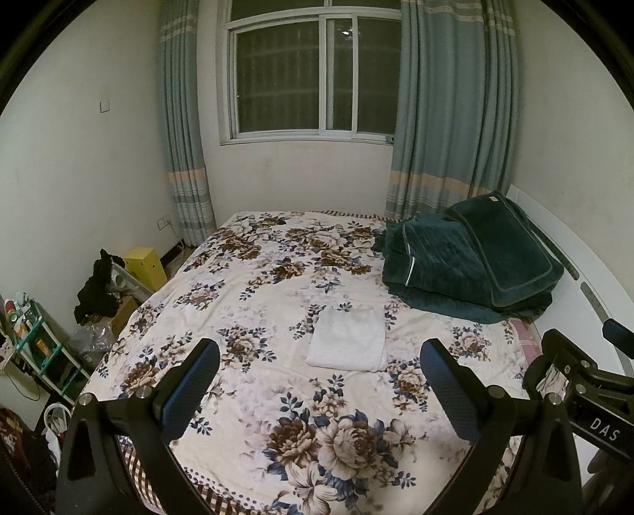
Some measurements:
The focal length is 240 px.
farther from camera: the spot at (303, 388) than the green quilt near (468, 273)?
no
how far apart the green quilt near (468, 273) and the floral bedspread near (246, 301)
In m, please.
about 0.926 meters
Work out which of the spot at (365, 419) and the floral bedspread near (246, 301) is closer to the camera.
the spot at (365, 419)
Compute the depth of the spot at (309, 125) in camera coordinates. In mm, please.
about 1683 millimeters
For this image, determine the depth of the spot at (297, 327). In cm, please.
about 87.3 centimeters
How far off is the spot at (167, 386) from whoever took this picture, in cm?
about 7.8 centimeters
